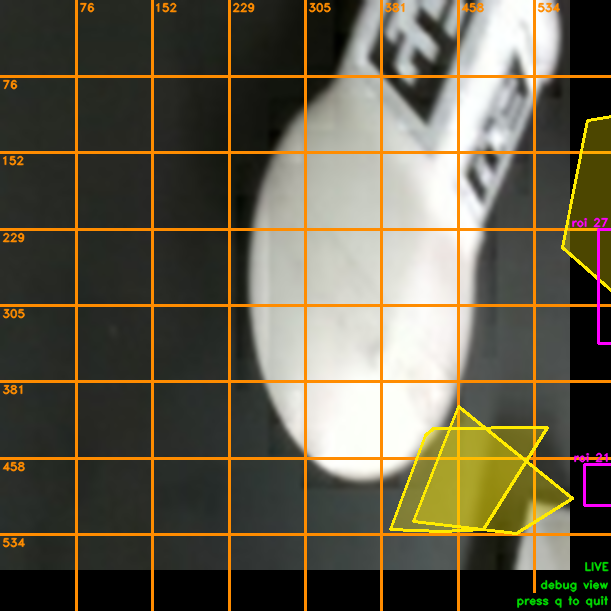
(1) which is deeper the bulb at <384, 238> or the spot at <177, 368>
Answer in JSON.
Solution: {"answer": "spot at <177, 368>"}
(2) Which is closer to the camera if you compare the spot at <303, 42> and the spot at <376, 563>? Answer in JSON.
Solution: {"answer": "spot at <303, 42>"}
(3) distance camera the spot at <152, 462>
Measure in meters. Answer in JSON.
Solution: {"answer_m": 0.223}
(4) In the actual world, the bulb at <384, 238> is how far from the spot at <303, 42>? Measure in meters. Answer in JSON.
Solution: {"answer_m": 0.059}
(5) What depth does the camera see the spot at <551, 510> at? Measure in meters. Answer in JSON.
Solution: {"answer_m": 0.239}
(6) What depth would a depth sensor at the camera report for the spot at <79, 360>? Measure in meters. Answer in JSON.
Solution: {"answer_m": 0.212}
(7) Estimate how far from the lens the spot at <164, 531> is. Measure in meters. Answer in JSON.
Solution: {"answer_m": 0.230}
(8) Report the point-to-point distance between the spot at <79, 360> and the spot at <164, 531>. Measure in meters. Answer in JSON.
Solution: {"answer_m": 0.047}
